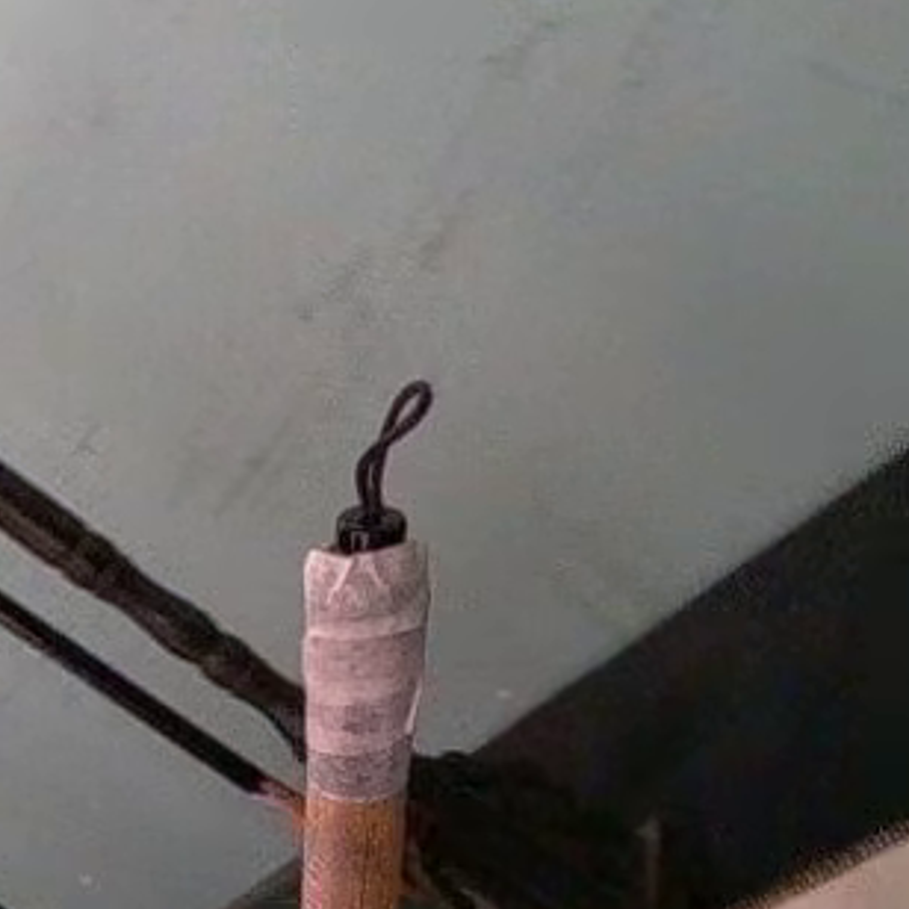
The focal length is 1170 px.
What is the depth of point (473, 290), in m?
0.391
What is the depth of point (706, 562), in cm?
43.5
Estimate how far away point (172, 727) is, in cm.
28.0
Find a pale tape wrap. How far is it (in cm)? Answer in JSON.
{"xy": [367, 600], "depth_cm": 13.0}
